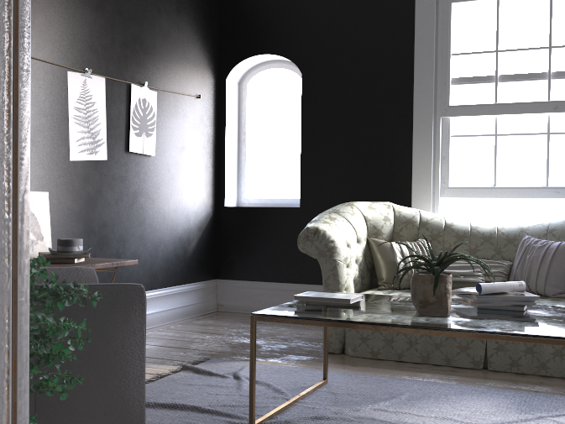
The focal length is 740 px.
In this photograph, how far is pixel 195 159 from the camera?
23.8ft

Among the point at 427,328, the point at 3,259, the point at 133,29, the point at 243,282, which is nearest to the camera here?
the point at 3,259

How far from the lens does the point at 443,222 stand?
6199mm

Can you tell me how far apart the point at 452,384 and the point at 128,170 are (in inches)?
125

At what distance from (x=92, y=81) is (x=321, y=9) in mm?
2578

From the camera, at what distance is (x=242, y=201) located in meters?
7.92

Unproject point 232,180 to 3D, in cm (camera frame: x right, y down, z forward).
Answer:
(-52, -33, 783)

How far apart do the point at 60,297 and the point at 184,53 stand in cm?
543

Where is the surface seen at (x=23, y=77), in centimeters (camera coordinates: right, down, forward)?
(-29, -15, 84)

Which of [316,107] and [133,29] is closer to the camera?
[133,29]

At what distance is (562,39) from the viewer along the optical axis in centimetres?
637

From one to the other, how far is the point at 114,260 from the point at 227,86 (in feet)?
11.0

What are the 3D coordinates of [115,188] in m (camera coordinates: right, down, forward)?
(-1.36, -0.19, 6.03)

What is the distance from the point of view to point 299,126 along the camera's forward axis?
7718 millimetres

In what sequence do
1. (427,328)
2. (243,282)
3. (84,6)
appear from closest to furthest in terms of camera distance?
(427,328), (84,6), (243,282)

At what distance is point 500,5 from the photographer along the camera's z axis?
258 inches

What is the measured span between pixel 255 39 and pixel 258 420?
15.7ft

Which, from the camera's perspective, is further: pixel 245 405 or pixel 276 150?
pixel 276 150

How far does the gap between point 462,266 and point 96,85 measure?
3142mm

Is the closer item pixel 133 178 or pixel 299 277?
pixel 133 178

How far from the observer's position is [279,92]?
7.80 meters

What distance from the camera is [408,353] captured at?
17.2 ft

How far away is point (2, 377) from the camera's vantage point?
0.80m
